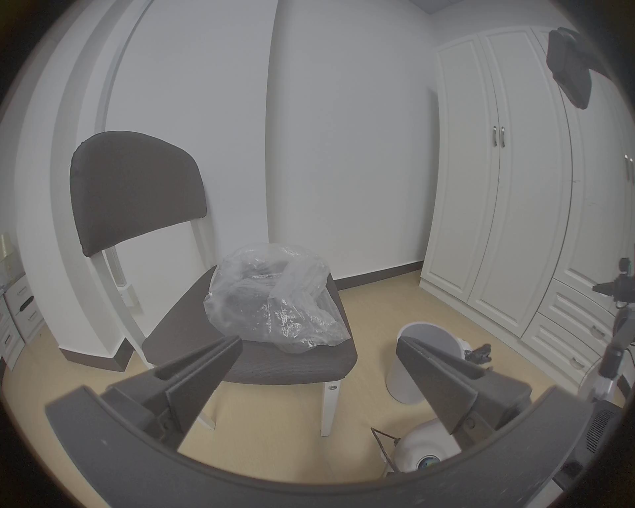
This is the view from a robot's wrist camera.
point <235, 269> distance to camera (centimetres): 36
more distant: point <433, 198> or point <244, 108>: point <433, 198>
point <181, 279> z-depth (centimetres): 49
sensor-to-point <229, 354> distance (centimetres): 8
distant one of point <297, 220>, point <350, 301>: point <350, 301>
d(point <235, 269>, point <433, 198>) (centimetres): 153
